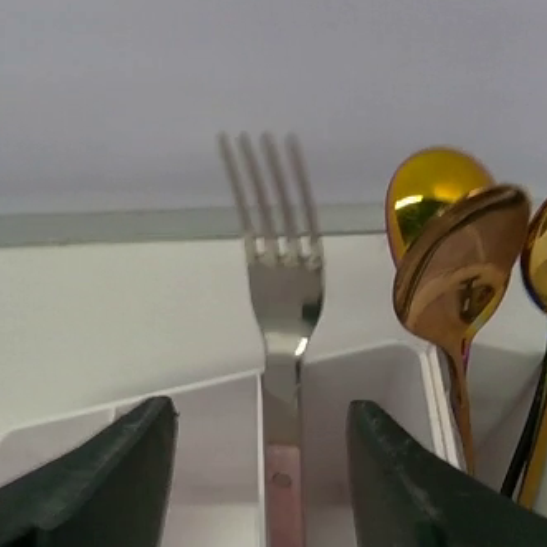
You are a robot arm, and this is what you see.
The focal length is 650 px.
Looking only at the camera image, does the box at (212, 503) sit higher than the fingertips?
no
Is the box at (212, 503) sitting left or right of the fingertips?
left
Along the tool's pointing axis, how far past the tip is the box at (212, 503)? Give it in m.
0.046
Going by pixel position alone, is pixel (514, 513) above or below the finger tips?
below
